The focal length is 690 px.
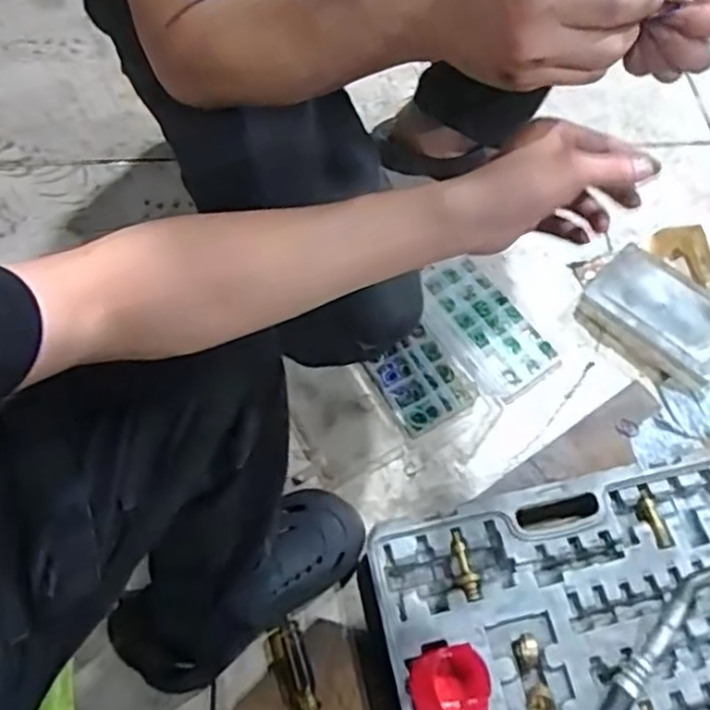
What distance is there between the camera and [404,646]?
29.91 inches

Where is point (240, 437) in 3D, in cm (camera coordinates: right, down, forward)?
(-7.6, 5.3, 46.7)

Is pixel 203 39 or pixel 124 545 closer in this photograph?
pixel 124 545

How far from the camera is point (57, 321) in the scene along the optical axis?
351 mm

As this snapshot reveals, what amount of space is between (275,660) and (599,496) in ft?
1.337

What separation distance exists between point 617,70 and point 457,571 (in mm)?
869

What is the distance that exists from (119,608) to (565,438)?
557 millimetres

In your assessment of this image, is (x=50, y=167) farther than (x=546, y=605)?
Yes

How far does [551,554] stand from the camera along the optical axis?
806mm

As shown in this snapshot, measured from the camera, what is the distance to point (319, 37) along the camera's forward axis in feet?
1.451

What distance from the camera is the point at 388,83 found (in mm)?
1147

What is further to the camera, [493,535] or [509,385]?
[509,385]

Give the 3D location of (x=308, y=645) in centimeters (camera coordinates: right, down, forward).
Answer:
(-5.0, 30.9, 78.3)

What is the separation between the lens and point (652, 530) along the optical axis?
0.826 metres

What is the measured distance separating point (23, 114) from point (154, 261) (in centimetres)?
93.2

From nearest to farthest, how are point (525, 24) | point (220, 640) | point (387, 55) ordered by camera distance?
point (525, 24) → point (387, 55) → point (220, 640)

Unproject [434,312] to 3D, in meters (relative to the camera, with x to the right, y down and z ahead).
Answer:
(0.110, -0.062, 0.950)

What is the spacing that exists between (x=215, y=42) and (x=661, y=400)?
727 mm

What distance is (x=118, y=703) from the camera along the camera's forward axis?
0.754 metres

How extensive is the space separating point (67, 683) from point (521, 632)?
1.479 ft

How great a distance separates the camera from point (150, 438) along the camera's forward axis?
427mm

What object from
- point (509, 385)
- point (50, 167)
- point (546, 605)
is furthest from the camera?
point (50, 167)

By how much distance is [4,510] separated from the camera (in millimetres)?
429
